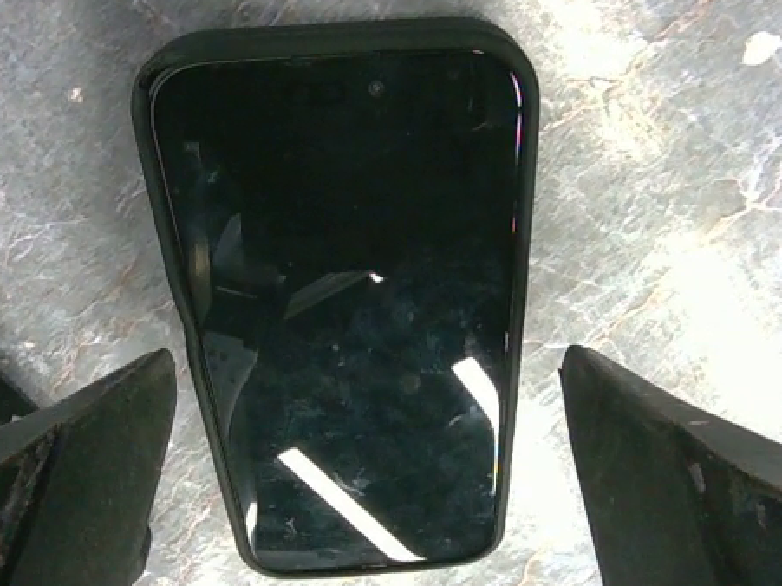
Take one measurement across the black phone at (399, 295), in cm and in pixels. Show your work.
Actual size ≈ 7.4 cm
Endpoints: (179, 308), (524, 289)
Apparent size = √((524 − 179)² + (308 − 289)²) = 346 px
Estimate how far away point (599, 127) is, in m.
0.142
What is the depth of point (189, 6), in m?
0.123
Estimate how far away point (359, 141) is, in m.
0.129
